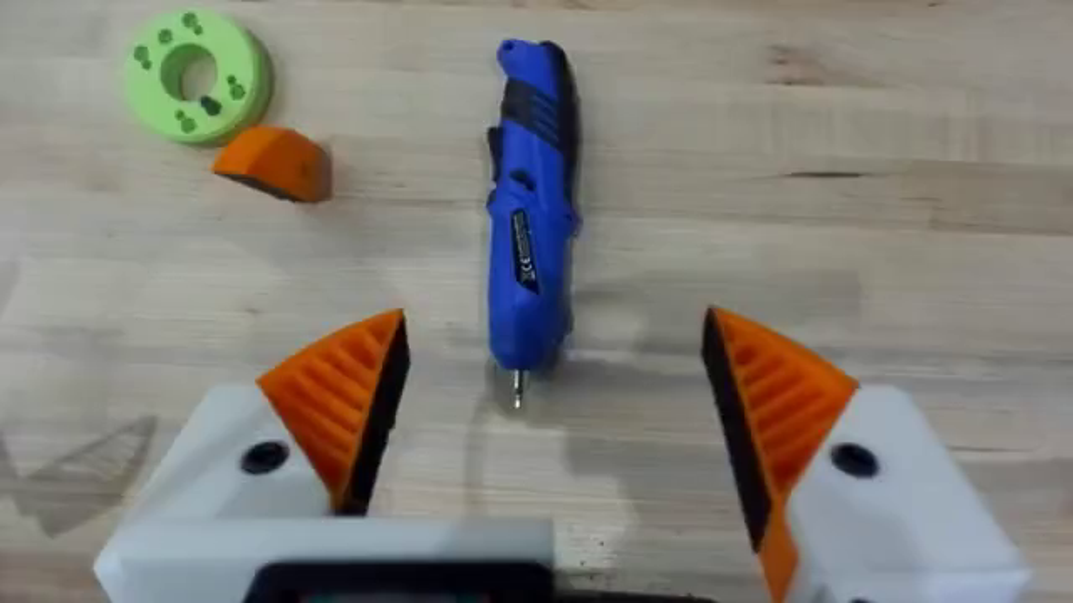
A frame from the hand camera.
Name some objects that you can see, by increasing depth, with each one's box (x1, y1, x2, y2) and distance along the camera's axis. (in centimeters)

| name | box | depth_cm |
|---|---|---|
| orange plastic piece | [213, 126, 330, 203] | 35.4 |
| blue electric screwdriver | [488, 40, 580, 407] | 36.8 |
| green plastic ring | [124, 10, 272, 144] | 39.6 |

